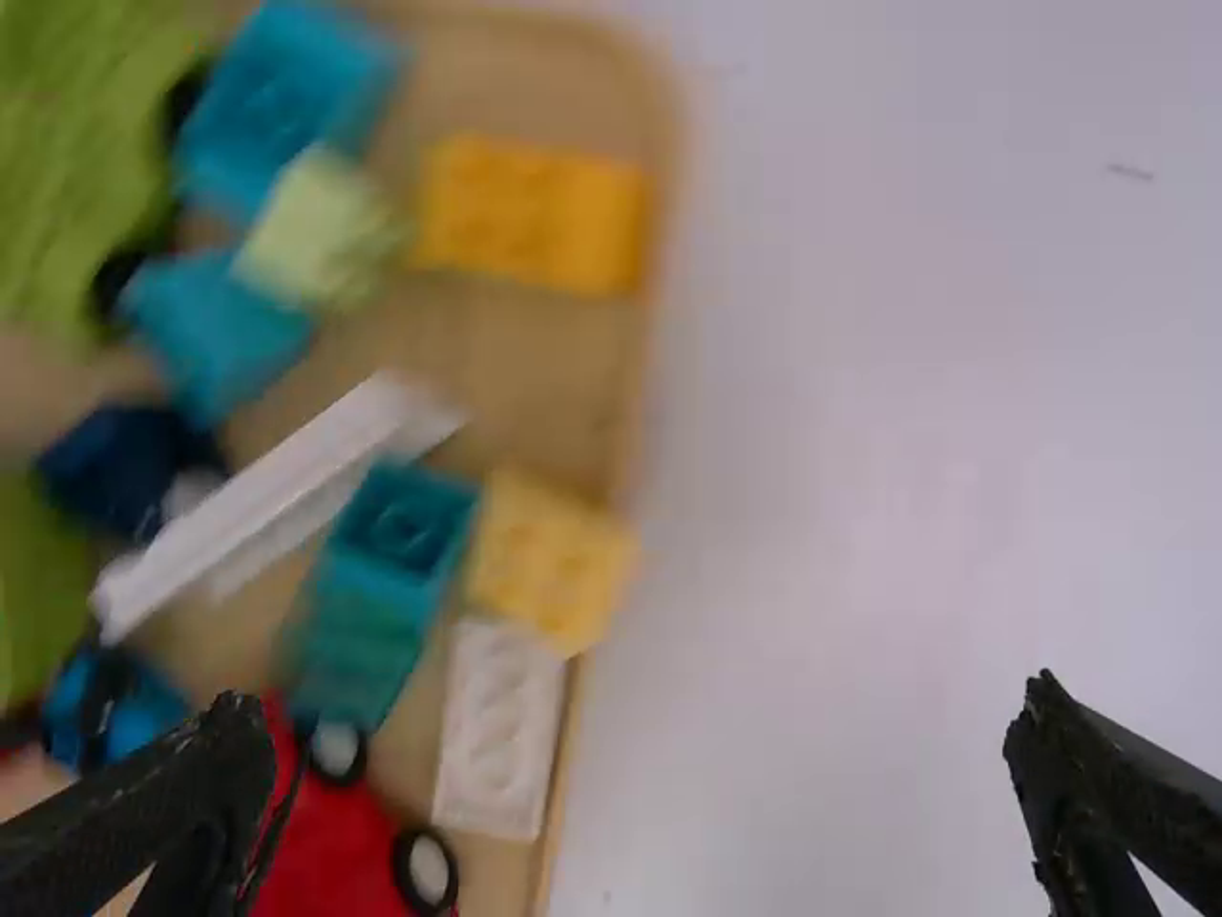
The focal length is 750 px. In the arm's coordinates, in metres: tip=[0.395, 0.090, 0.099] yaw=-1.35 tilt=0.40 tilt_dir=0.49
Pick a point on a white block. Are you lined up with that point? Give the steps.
White block: at (501, 726)
Going straight down, the gripper lands at: (678, 553)
Gap right in the picture ≈ -0.052 m
Gap up in the picture ≈ -0.050 m
Picture right, in the arm's axes = (cos(yaw), sin(yaw)) = (cos(-1.35), sin(-1.35)) = (0.219, -0.976)
Picture up, in the arm's axes = (-sin(yaw), cos(yaw)) = (0.976, 0.219)
Move = gap right × picture right + gap up × picture up = -0.052 × (0.219, -0.976) + (-0.050) × (0.976, 0.219) = (-0.060, 0.040) m
Target = tip + move = (0.395, 0.090) + (-0.060, 0.040) = (0.335, 0.130) m
Distance to move = √((-0.060)² + 0.040²) = 0.072 m
Lined up (within 0.02 m)? 0.072 ≥ 0.02, so no
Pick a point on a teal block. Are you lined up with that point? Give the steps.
Teal block: at (405, 518)
Going straight down, the gripper lands at: (678, 553)
Gap right in the picture ≈ -0.074 m
Gap up in the picture ≈ 0.013 m
Picture right, in the arm's axes = (cos(yaw), sin(yaw)) = (cos(-1.35), sin(-1.35)) = (0.219, -0.976)
Picture up, in the arm's axes = (-sin(yaw), cos(yaw)) = (0.976, 0.219)
Move = gap right × picture right + gap up × picture up = -0.074 × (0.219, -0.976) + 0.013 × (0.976, 0.219) = (-0.004, 0.075) m
Target = tip + move = (0.395, 0.090) + (-0.004, 0.075) = (0.391, 0.165) m
Distance to move = √((-0.004)² + 0.075²) = 0.075 m
Lined up (within 0.02 m)? 0.075 ≥ 0.02, so no
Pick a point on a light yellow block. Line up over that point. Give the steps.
Light yellow block: at (550, 558)
Going straight down, the gripper lands at: (678, 553)
Gap right in the picture ≈ -0.032 m
Gap up in the picture ≈ 0.004 m
Picture right, in the arm's axes = (cos(yaw), sin(yaw)) = (cos(-1.35), sin(-1.35)) = (0.219, -0.976)
Picture up, in the arm's axes = (-sin(yaw), cos(yaw)) = (0.976, 0.219)
Move = gap right × picture right + gap up × picture up = -0.032 × (0.219, -0.976) + 0.004 × (0.976, 0.219) = (-0.003, 0.032) m
Target = tip + move = (0.395, 0.090) + (-0.003, 0.032) = (0.392, 0.122) m
Distance to move = √((-0.003)² + 0.032²) = 0.032 m
Lined up to begin with (within 0.02 m)? 0.032 ≥ 0.02, so no
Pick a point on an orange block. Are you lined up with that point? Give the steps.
Orange block: at (531, 214)
Going straight down, the gripper lands at: (678, 553)
Gap right in the picture ≈ -0.036 m
Gap up in the picture ≈ 0.092 m
Picture right, in the arm's axes = (cos(yaw), sin(yaw)) = (cos(-1.35), sin(-1.35)) = (0.219, -0.976)
Picture up, in the arm's axes = (-sin(yaw), cos(yaw)) = (0.976, 0.219)
Move = gap right × picture right + gap up × picture up = -0.036 × (0.219, -0.976) + 0.092 × (0.976, 0.219) = (0.082, 0.055) m
Target = tip + move = (0.395, 0.090) + (0.082, 0.055) = (0.477, 0.145) m
Distance to move = √(0.082² + 0.055²) = 0.099 m
Lined up (within 0.02 m)? 0.099 ≥ 0.02, so no
